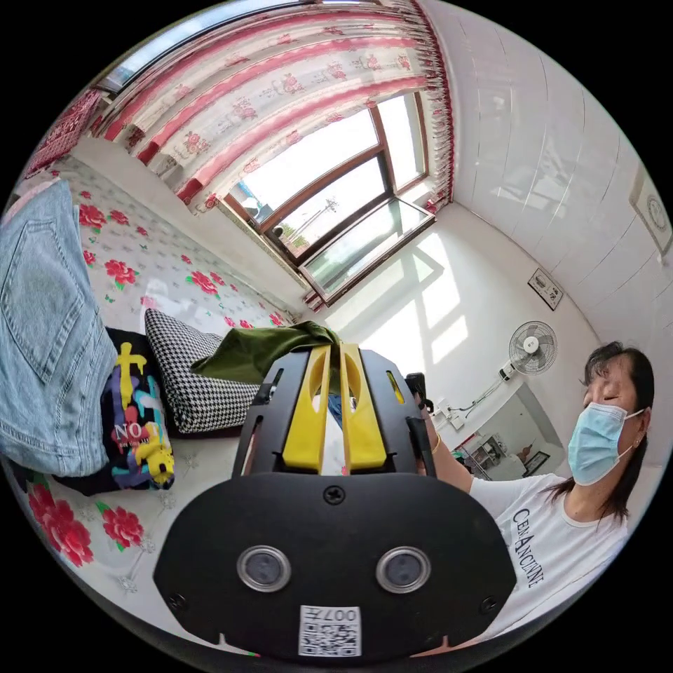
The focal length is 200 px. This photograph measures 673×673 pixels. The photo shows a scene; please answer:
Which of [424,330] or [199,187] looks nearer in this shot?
[199,187]

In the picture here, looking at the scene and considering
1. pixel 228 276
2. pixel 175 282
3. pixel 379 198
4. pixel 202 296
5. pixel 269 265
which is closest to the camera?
pixel 175 282

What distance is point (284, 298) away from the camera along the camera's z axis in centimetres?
251.6

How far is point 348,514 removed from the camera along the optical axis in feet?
0.135

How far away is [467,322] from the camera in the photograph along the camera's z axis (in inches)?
83.04

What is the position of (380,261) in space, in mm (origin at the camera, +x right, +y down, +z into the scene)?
(551, -1067, 2513)

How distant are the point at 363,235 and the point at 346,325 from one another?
1353mm

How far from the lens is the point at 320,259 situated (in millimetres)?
2579

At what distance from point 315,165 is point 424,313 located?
2.194 meters

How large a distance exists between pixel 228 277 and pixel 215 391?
4.928 feet

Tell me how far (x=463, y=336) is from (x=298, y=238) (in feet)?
7.862

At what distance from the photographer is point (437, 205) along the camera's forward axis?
8.559ft

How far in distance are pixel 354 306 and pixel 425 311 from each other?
37.20 inches

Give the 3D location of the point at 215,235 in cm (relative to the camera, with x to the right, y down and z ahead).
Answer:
(-112.3, -94.4, 141.9)

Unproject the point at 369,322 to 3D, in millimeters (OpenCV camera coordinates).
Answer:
(394, -231, 2550)

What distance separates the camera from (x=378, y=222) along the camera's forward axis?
2.578m

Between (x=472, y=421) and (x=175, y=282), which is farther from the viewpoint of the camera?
(x=472, y=421)

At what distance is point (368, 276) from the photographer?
2.666 meters

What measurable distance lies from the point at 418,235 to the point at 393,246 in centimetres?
57.4

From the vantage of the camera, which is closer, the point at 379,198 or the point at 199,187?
the point at 199,187

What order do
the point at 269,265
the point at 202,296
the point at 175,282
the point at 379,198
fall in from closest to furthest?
the point at 175,282, the point at 202,296, the point at 269,265, the point at 379,198

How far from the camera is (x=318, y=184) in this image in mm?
1803

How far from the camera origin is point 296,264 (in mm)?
2485
